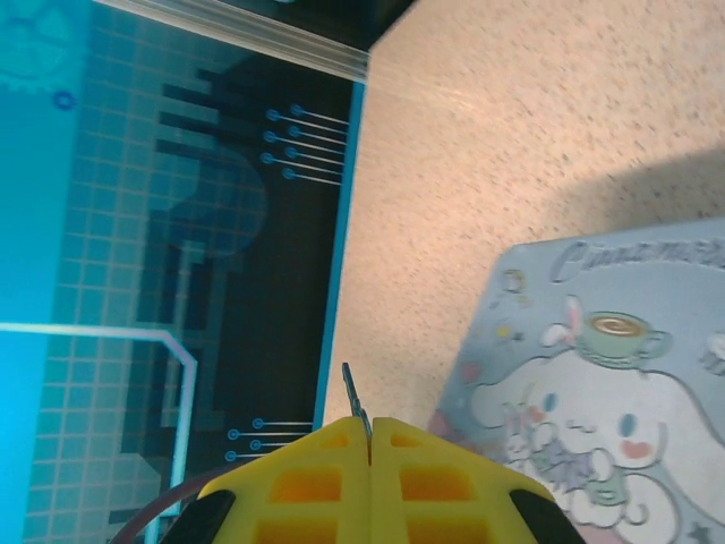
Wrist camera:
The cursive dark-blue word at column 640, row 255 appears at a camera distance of 181 mm.
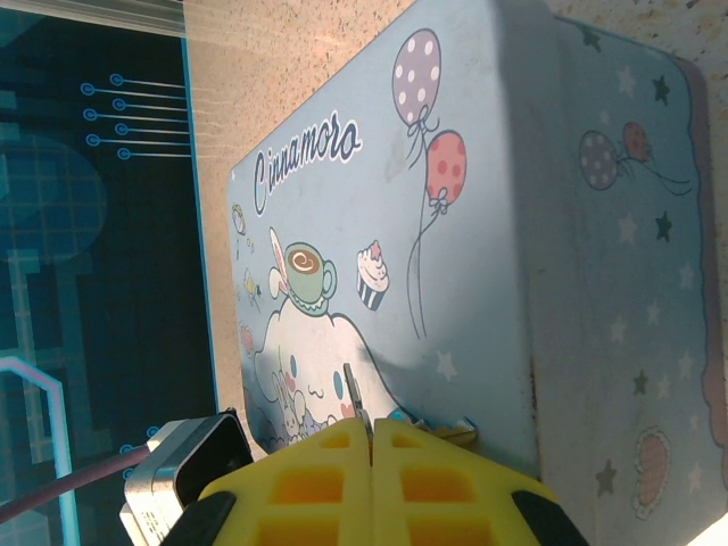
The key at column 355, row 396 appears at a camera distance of 115 mm.
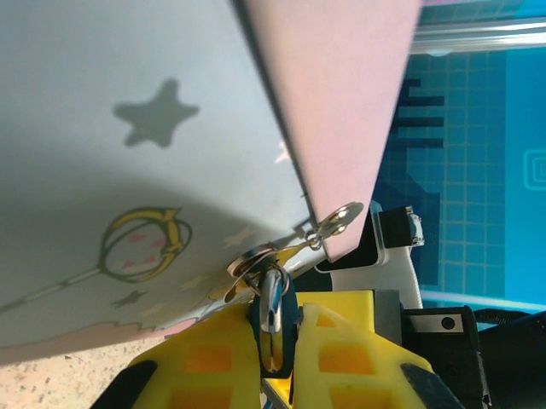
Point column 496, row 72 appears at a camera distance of 636 mm.
